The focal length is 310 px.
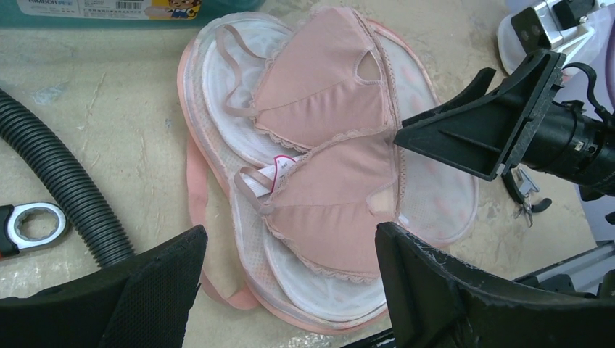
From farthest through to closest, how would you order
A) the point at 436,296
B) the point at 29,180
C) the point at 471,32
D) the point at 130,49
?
the point at 471,32, the point at 130,49, the point at 29,180, the point at 436,296

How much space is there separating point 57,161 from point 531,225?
588 millimetres

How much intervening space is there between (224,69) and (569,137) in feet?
0.993

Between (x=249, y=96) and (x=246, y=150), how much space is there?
61 millimetres

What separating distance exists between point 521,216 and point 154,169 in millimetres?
510

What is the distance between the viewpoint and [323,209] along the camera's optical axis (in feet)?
0.912

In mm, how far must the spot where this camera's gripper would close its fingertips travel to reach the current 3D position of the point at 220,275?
130

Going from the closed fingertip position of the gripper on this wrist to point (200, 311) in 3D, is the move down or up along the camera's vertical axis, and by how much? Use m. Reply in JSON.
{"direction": "down", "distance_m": 0.082}

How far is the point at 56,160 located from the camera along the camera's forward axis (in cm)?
21.2

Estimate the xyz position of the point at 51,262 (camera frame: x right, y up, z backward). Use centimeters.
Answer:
(-18.0, -5.9, -21.3)

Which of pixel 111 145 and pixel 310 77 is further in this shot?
pixel 310 77

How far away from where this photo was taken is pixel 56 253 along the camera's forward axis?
0.215 m

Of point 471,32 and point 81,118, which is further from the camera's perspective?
point 471,32

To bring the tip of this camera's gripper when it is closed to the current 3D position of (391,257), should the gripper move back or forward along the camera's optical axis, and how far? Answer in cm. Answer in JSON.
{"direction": "back", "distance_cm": 2.4}

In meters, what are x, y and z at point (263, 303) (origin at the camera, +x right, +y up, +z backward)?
(-0.039, -0.100, -0.247)

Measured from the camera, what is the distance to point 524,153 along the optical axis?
0.796ft

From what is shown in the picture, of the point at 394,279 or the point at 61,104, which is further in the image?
the point at 61,104

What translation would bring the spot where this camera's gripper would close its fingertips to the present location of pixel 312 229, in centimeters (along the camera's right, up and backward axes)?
(0.8, -2.1, -12.5)

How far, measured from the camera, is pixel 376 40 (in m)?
0.291

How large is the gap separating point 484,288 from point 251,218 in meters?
0.218

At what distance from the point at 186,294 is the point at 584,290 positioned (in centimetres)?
62.8

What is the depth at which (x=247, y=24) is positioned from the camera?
306 mm

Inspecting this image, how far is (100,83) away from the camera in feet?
0.846

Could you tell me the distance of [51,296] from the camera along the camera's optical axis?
65 mm

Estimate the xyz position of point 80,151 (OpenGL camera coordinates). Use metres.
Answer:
(-0.179, 0.020, -0.238)

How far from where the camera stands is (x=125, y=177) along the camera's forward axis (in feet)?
0.813

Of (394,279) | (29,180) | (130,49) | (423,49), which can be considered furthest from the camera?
(423,49)
